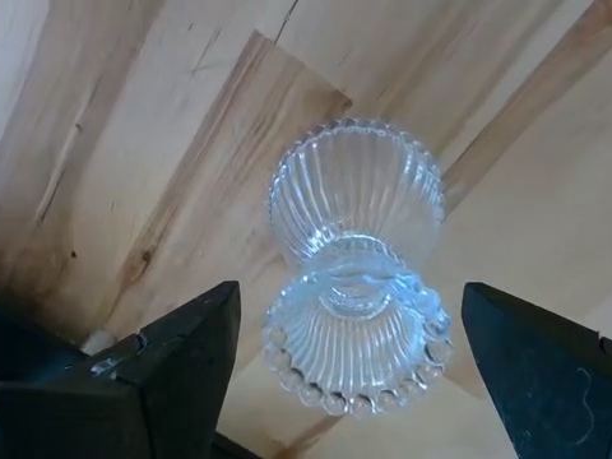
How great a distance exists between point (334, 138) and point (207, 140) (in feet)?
0.167

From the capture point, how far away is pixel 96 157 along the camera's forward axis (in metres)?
0.172

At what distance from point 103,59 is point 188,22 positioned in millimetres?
37

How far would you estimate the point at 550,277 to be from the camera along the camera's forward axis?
16.9cm

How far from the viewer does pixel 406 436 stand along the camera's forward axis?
0.212 metres

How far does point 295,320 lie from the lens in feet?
0.301

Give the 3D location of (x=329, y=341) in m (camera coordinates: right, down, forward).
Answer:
(0.006, 0.026, 0.097)

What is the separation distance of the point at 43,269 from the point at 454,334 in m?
0.195

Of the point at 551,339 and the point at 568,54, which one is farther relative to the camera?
the point at 568,54

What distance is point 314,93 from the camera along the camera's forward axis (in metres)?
0.153

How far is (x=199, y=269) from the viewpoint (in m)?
0.187

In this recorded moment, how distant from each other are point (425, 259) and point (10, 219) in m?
0.186

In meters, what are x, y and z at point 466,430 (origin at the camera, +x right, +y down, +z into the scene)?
(0.081, 0.102, 0.206)

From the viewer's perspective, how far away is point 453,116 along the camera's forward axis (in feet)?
0.491

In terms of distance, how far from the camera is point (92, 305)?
20.2 centimetres

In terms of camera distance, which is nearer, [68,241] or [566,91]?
[566,91]

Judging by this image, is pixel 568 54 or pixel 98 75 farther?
pixel 98 75
